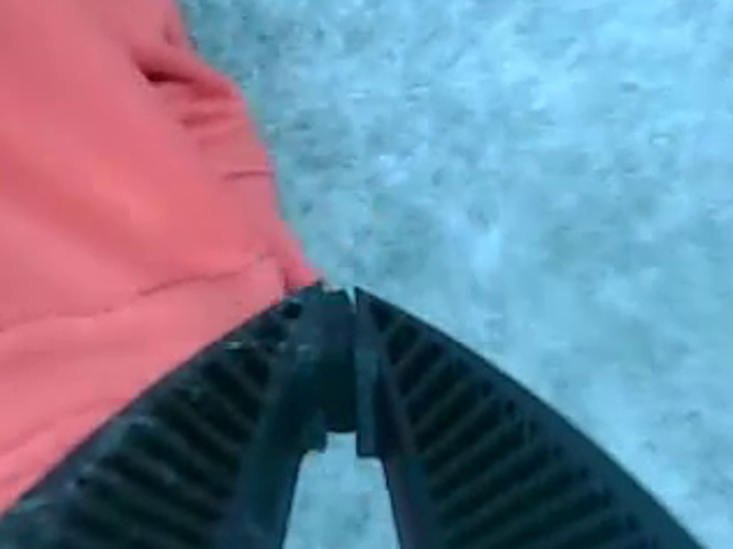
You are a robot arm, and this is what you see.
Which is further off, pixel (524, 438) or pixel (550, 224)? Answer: pixel (550, 224)
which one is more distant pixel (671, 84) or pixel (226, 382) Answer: pixel (671, 84)
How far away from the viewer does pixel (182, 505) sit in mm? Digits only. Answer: 98
